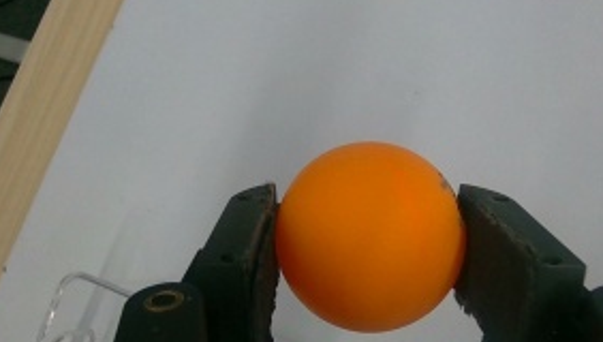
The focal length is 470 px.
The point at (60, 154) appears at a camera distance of 373 millimeters.
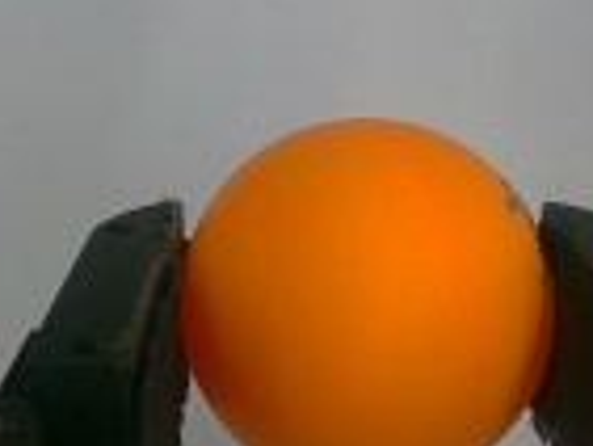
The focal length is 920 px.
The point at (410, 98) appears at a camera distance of 243 millimeters.
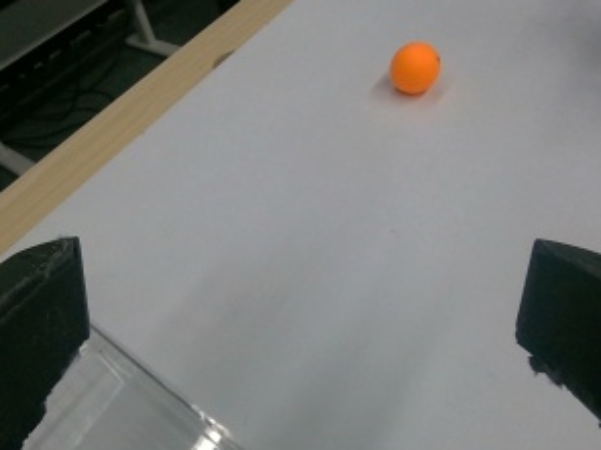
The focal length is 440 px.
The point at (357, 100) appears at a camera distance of 403 millimeters.
